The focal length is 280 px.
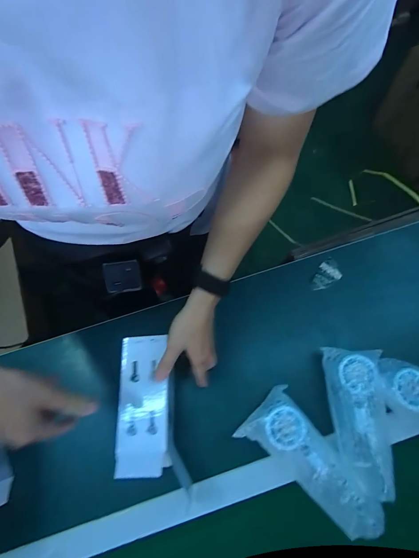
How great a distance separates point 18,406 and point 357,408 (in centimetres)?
42.7

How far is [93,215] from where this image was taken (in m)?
0.206

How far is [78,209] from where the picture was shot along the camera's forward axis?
0.199m

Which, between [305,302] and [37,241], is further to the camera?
[37,241]

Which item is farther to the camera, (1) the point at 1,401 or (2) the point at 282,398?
(2) the point at 282,398

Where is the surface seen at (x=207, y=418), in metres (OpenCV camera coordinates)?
(-0.003, 0.242, 0.494)

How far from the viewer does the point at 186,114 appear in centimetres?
16.2

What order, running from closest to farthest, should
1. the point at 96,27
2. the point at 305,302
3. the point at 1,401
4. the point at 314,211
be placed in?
the point at 96,27 → the point at 1,401 → the point at 305,302 → the point at 314,211

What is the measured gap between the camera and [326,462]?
15.34 inches

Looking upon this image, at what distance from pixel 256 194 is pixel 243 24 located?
21.0cm

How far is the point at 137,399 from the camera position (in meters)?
0.421

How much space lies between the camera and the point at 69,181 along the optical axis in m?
0.185

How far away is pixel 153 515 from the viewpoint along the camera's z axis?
0.430 meters

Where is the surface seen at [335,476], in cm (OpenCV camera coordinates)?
(16.9, 26.4, 38.0)

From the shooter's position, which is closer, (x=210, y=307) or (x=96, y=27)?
(x=96, y=27)

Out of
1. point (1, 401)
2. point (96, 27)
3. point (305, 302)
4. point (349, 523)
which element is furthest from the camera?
point (305, 302)

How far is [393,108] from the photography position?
1.325m

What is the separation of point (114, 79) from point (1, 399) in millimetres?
296

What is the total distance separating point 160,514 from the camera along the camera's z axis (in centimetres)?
42.7

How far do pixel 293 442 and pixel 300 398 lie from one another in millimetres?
104

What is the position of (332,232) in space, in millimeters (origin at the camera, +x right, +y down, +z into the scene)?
(551, -210, 1275)

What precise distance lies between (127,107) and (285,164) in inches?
8.99

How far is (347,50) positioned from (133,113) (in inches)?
6.17
